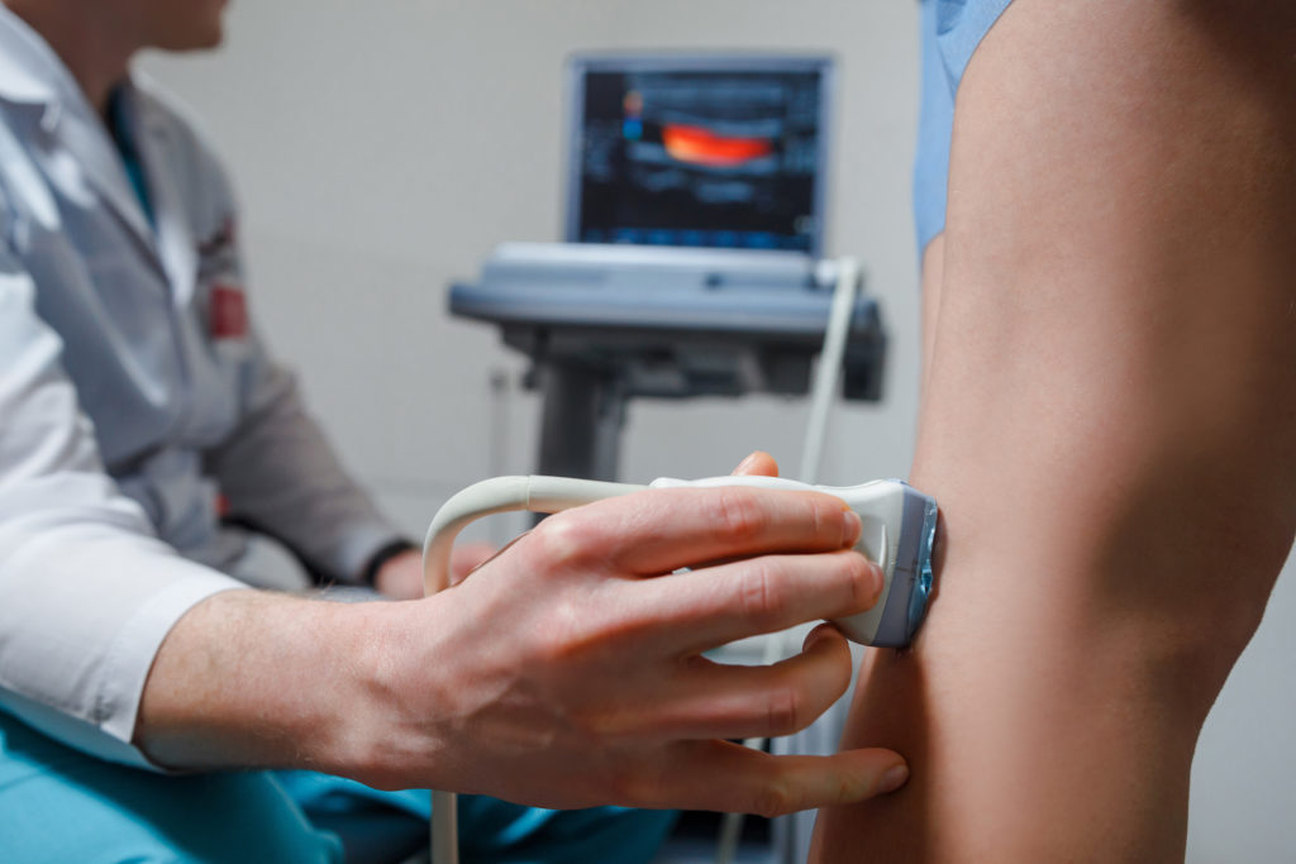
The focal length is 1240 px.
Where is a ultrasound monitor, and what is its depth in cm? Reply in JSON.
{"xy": [699, 151], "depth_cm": 165.7}
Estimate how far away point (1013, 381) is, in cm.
64.0
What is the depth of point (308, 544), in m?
1.46
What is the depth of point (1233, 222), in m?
0.61
